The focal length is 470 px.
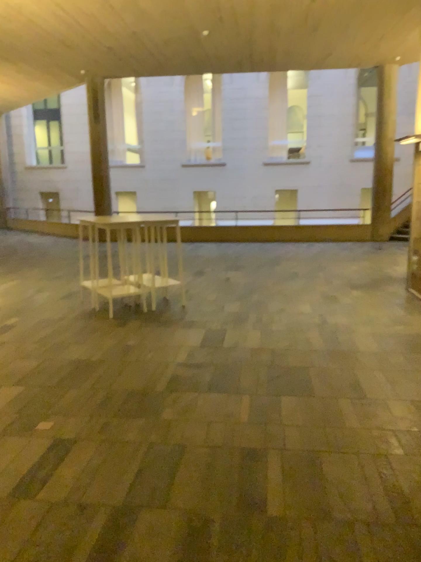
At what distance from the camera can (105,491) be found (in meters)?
2.43

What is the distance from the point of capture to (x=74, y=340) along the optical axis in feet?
15.5

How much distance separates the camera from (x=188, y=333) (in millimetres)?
4836

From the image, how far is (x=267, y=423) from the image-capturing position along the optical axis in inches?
123

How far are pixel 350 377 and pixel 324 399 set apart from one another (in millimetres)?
489

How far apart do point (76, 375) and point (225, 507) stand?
206cm

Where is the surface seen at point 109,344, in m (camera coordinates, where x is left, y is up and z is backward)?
(0.98, -0.69, -4.61)

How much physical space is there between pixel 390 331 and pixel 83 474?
11.4ft

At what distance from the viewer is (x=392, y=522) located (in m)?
2.18

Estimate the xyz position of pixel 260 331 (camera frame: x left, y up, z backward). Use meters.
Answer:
(-0.53, -0.59, -4.88)

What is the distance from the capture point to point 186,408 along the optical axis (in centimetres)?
336

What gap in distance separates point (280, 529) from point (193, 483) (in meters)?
0.55

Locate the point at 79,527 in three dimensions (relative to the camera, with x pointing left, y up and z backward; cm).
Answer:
(61, -117, -218)

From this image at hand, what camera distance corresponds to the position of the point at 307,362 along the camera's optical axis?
4.16 m

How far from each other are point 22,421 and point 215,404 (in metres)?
1.33

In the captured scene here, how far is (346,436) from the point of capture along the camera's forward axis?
2930 mm

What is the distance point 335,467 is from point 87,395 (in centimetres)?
189

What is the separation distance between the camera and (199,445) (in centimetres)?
286
